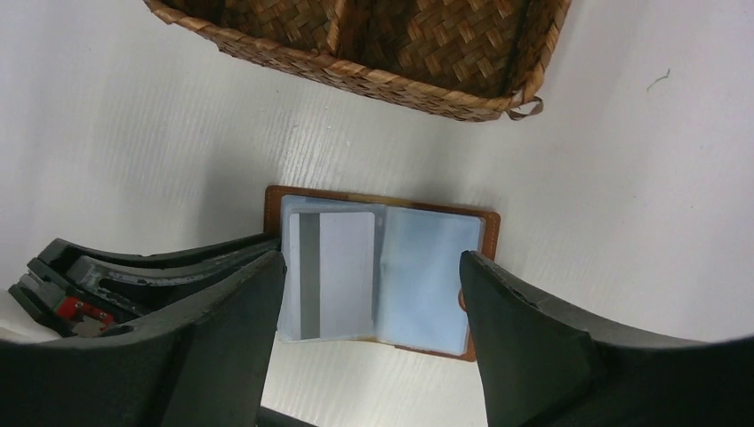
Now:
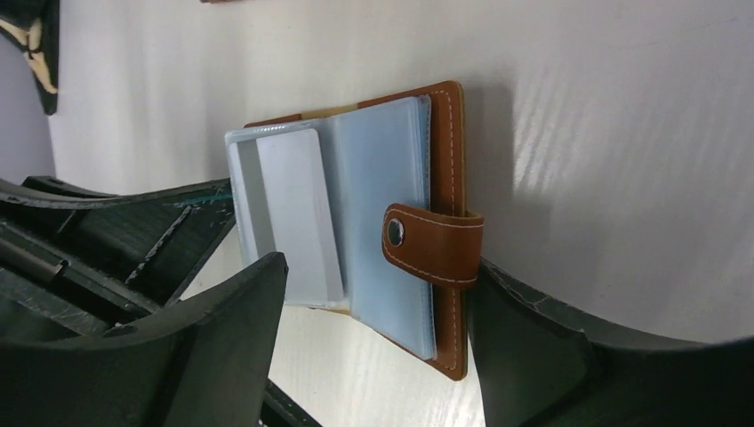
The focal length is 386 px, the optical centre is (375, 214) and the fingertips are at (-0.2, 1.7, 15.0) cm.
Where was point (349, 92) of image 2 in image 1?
[388, 188]
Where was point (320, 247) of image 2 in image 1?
[361, 296]
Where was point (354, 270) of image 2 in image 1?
[387, 309]
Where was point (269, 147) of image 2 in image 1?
[331, 221]
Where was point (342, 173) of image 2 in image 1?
[395, 245]
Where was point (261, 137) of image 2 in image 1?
[325, 212]
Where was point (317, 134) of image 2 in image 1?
[374, 217]
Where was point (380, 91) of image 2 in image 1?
[413, 194]
